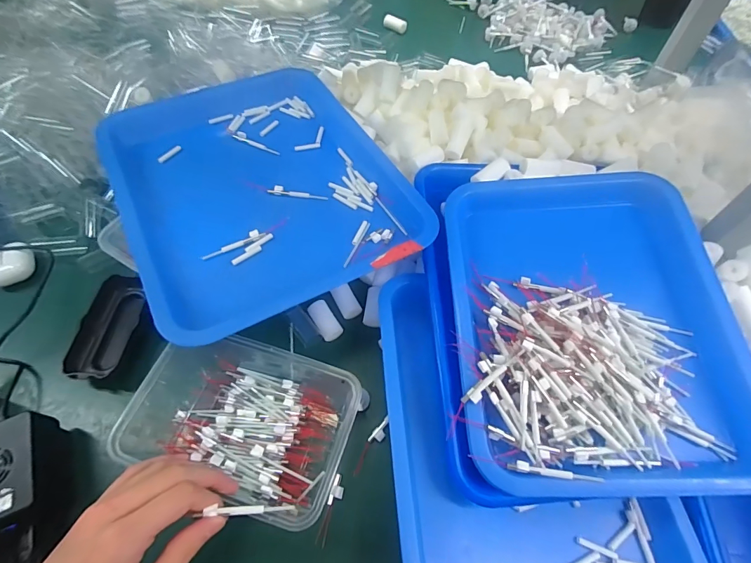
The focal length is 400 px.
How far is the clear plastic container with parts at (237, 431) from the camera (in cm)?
34.5
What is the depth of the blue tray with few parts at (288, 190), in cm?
43.6
